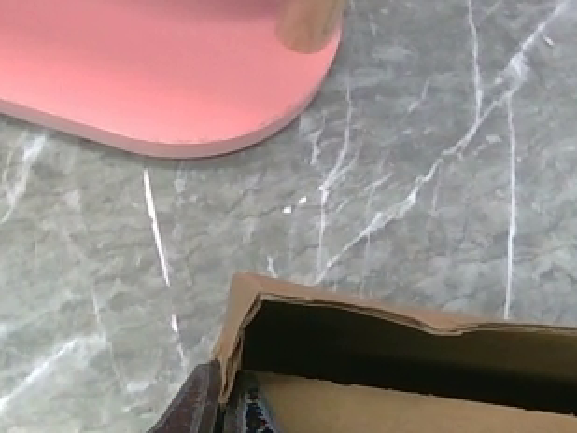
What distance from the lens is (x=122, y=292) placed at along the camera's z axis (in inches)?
13.89

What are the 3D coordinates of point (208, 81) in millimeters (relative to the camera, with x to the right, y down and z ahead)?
(-40, -67, 375)

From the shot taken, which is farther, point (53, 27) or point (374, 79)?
point (374, 79)

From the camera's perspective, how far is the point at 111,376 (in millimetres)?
335

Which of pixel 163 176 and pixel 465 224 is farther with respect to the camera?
pixel 465 224

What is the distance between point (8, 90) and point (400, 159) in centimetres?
20.7

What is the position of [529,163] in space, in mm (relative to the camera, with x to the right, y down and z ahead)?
(138, -29, 431)

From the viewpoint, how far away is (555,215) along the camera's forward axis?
16.54 inches

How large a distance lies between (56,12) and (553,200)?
0.941 feet

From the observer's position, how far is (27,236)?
354 millimetres

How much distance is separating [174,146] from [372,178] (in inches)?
4.38

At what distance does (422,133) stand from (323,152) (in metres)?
0.060

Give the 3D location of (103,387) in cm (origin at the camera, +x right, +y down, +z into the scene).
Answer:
(-8.6, 8.0, 33.3)

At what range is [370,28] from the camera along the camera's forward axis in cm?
44.5

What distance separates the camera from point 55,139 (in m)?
0.378

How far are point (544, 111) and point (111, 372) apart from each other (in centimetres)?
29.3

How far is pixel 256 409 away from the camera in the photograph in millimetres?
114

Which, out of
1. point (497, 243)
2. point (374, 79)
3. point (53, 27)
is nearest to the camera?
point (53, 27)

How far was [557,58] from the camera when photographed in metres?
0.465

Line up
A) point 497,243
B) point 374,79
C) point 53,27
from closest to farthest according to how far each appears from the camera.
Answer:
point 53,27 < point 497,243 < point 374,79

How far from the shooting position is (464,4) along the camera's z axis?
46.7 centimetres

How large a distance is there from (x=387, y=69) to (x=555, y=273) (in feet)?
0.490
